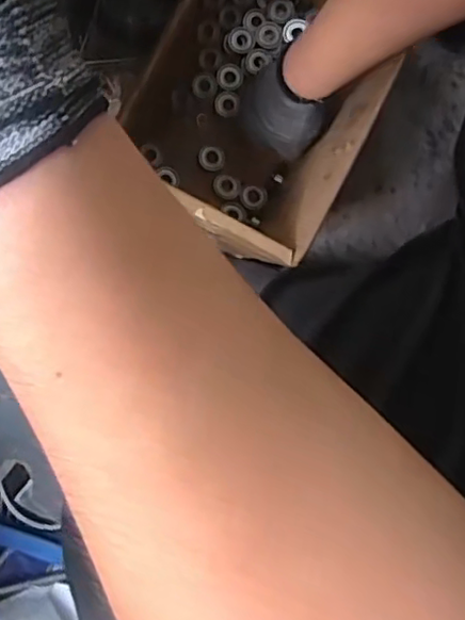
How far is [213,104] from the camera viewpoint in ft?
2.254

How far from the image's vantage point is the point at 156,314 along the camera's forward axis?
0.488ft

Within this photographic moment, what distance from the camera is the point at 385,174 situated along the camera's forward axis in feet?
2.516

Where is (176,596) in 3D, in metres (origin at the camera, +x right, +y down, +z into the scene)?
(-0.016, 0.063, 0.173)

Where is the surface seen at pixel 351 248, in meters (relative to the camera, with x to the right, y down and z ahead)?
(0.127, -0.079, 0.751)

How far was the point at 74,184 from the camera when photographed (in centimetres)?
12.9

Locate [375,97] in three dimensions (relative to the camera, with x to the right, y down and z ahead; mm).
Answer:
(126, -192, 561)

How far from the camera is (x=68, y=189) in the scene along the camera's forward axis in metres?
0.129

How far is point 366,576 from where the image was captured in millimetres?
183

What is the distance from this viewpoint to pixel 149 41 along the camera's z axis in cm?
64.6

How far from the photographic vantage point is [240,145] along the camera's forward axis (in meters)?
0.699

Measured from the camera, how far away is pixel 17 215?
0.125 meters
